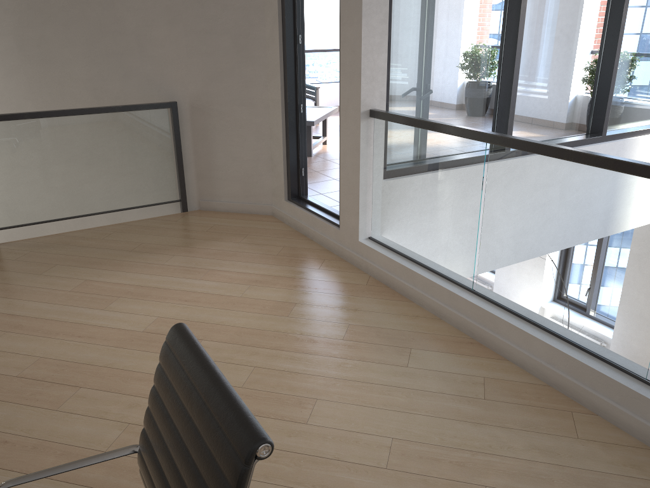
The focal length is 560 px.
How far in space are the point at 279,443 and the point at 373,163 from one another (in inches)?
80.9

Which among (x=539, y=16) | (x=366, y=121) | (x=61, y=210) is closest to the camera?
(x=366, y=121)

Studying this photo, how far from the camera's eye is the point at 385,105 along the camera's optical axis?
3.72 m

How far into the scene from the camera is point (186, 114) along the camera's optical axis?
5.00 meters

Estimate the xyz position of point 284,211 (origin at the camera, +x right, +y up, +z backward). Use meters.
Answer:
(-0.36, 0.28, -4.92)

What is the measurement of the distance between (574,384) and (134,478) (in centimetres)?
193

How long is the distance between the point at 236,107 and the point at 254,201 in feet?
2.77

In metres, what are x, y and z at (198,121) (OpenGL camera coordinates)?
(-1.12, 1.08, -5.00)

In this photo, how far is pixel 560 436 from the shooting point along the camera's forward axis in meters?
2.36

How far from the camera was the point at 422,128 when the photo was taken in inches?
128

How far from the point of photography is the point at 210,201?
524cm

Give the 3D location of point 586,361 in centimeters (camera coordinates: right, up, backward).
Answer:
(117, -53, -252)

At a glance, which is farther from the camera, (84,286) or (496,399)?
(84,286)

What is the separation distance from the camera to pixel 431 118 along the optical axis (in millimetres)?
4166

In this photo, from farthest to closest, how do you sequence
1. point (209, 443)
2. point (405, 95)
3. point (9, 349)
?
point (405, 95), point (9, 349), point (209, 443)

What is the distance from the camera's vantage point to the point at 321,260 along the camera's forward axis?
4143 mm

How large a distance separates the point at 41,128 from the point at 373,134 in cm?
266

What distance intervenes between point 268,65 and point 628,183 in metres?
3.16

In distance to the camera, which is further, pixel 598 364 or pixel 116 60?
pixel 116 60

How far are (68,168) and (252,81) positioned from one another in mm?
1682

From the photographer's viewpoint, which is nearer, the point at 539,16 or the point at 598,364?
the point at 598,364

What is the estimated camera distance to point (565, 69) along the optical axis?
4748 millimetres

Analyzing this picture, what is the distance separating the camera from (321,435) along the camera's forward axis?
237 cm
